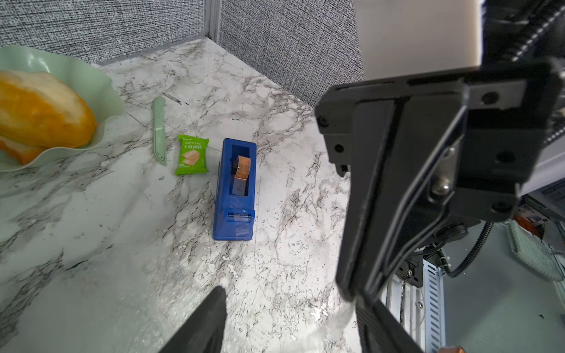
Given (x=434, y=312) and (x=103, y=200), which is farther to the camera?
(x=434, y=312)

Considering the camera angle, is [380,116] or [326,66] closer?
[380,116]

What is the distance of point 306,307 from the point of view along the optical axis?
12.59 inches

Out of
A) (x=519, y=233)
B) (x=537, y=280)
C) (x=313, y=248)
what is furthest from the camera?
(x=519, y=233)

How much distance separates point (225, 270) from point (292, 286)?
0.106 meters

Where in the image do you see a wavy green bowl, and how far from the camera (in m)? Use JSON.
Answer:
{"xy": [109, 89], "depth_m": 0.348}

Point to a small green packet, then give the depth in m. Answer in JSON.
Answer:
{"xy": [191, 154], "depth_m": 0.379}

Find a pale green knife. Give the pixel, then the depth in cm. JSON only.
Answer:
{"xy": [159, 129], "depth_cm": 39.9}

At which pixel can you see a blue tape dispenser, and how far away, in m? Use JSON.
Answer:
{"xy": [235, 192], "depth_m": 0.329}

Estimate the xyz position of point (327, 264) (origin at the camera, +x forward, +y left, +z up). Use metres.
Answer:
(0.370, -0.079, -0.144)

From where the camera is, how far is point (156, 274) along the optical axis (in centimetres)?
27.8

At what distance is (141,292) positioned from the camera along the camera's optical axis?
0.868 feet

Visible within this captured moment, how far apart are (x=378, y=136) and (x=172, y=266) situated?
30.2cm

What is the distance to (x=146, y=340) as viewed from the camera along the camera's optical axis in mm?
243

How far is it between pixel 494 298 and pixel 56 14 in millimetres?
1022

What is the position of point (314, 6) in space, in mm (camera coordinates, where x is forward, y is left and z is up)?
(550, -83, 416)

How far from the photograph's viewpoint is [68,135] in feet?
0.908

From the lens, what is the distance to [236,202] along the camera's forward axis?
1.034 feet

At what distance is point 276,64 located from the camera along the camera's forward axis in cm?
67.2

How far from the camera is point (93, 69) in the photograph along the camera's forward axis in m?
0.353

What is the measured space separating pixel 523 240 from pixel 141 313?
921 mm
